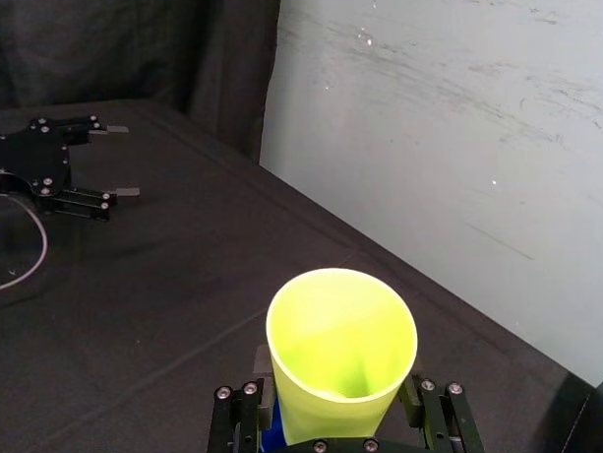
Check which of the surface at (x=502, y=128) and the surface at (x=310, y=32) is farther from the camera.
Options: the surface at (x=310, y=32) | the surface at (x=502, y=128)
the surface at (x=310, y=32)
Check which of the surface at (x=407, y=332) and the surface at (x=11, y=85) is farther from the camera.
Options: the surface at (x=407, y=332) | the surface at (x=11, y=85)
the surface at (x=11, y=85)
Check which of the surface at (x=20, y=398) and the surface at (x=217, y=210) is farther from the camera.
Options: the surface at (x=217, y=210) | the surface at (x=20, y=398)
the surface at (x=217, y=210)
Report the depth value at the surface at (x=490, y=73).
Options: 58 cm | 87 cm | 130 cm
58 cm
Quick check: how far is the surface at (x=502, y=128) from the surface at (x=407, y=332)?
Options: 55 cm | 33 cm
55 cm
